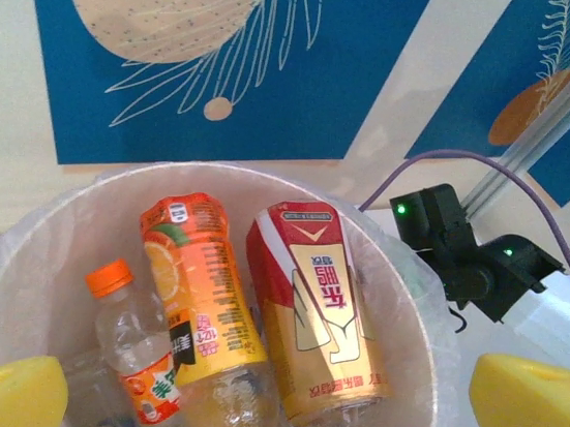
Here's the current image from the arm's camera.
The gap between the jaw tips and the orange bottle at (200, 318) is about 169mm.
The z-distance from the camera to the red-and-gold bottle at (319, 308) is 246mm.
Seen from the wrist camera, the red-and-gold bottle at (319, 308) is offset from the fingertips by 32mm to the right.
